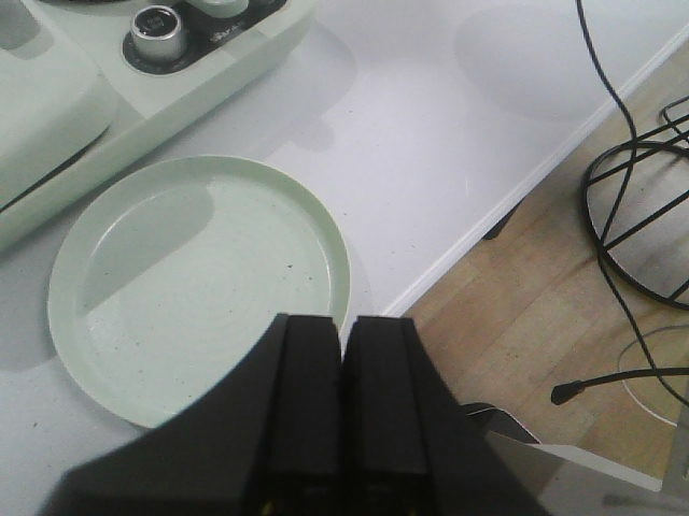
- What's the camera's distance to pixel 114,371?
- 316 millimetres
- What distance separates pixel 604,282 from the camera?
- 1300 millimetres
- please estimate depth for pixel 345,341
- 346 millimetres
